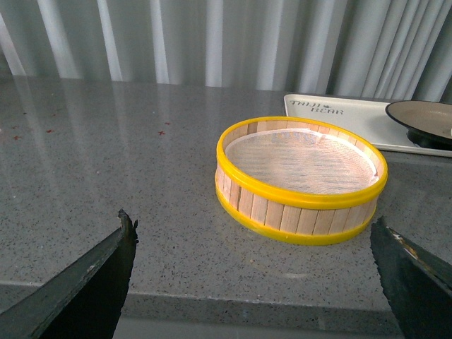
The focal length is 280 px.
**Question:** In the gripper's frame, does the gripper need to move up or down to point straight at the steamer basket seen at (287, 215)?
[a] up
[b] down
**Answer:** [b] down

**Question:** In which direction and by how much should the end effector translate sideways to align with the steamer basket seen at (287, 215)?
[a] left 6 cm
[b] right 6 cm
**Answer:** [b] right 6 cm

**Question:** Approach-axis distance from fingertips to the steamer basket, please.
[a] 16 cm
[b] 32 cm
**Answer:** [a] 16 cm

